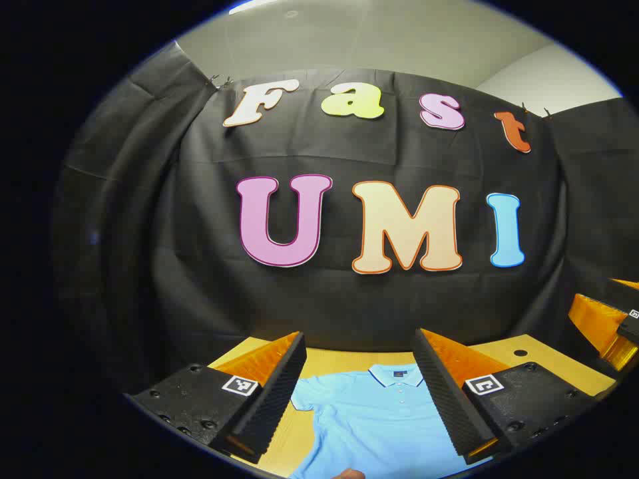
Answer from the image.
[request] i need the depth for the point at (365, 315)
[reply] 57.1 centimetres
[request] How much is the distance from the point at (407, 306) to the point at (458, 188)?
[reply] 43.8 centimetres
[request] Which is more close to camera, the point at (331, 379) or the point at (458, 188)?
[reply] the point at (331, 379)
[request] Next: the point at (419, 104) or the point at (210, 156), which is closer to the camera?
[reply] the point at (419, 104)
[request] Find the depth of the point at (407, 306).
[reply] 54.7 centimetres
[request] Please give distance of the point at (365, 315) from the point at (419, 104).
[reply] 85.0 centimetres
